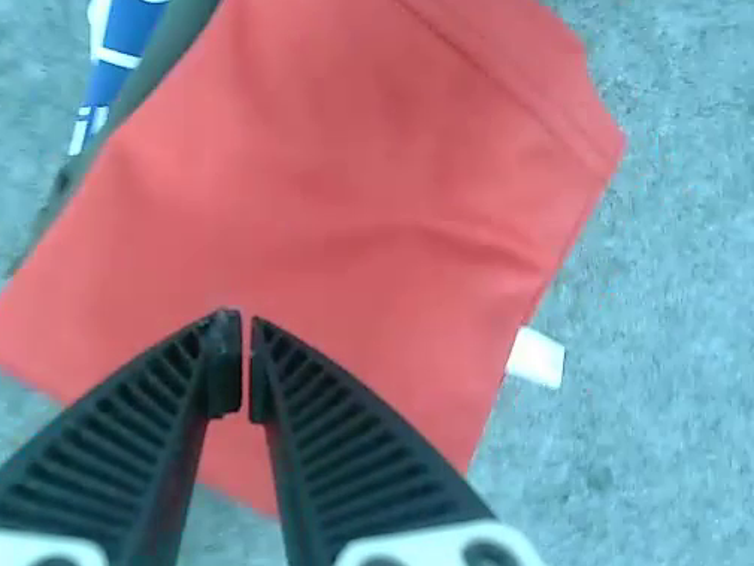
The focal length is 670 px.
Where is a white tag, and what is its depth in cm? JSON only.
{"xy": [536, 359], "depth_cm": 30.1}
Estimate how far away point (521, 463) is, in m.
0.31
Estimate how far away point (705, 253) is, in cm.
31.6
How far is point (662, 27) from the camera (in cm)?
30.3
